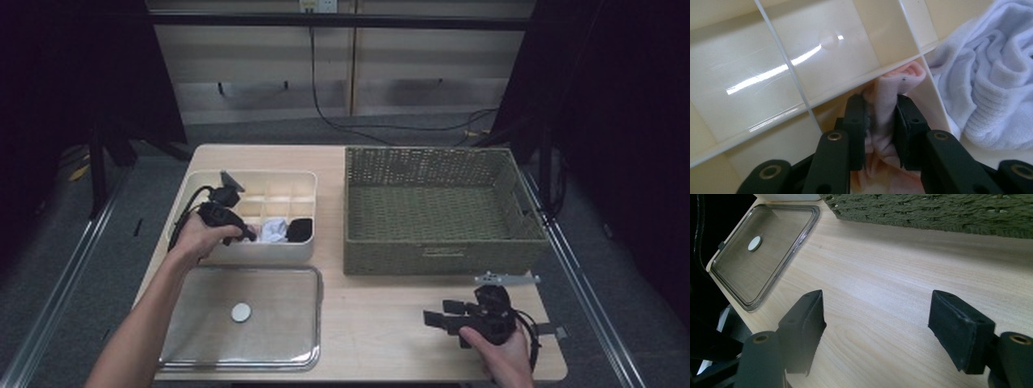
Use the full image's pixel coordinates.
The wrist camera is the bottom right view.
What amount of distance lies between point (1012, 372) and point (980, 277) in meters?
0.10

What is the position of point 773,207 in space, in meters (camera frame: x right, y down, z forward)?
(-0.204, -0.190, 0.403)

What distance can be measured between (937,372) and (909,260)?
98 millimetres

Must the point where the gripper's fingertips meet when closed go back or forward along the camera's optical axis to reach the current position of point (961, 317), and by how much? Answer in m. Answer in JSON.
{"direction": "back", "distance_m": 0.041}

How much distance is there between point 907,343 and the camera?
137 mm

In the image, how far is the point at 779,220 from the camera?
13.98 inches

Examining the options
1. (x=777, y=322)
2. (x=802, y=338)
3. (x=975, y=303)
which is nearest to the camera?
(x=802, y=338)

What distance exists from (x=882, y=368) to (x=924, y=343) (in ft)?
0.13

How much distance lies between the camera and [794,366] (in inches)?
2.86

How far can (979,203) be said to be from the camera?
4.78 inches

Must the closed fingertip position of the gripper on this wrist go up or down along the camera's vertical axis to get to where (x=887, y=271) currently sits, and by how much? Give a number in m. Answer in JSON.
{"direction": "up", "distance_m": 0.025}

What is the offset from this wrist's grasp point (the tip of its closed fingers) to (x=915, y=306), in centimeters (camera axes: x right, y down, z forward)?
(3.6, 0.7, 3.3)

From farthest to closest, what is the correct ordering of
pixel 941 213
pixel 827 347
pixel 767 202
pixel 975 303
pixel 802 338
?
pixel 767 202
pixel 827 347
pixel 941 213
pixel 975 303
pixel 802 338

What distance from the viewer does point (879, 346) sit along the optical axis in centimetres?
14.6

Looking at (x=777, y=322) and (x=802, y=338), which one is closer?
(x=802, y=338)

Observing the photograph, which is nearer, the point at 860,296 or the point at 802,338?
the point at 802,338

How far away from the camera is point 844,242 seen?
22.6 centimetres

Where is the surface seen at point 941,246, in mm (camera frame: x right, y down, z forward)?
(72, -40, 156)

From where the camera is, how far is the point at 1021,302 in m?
0.11

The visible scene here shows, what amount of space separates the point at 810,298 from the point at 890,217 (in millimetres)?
137

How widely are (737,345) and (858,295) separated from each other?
0.48 m

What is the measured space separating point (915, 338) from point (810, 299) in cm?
8.8

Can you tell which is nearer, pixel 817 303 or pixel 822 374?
pixel 817 303

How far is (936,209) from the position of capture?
0.14 m

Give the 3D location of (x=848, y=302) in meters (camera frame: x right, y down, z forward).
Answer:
(-0.013, 0.012, 0.182)

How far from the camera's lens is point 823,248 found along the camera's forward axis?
0.24 metres

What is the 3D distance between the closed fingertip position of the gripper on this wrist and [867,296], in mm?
61
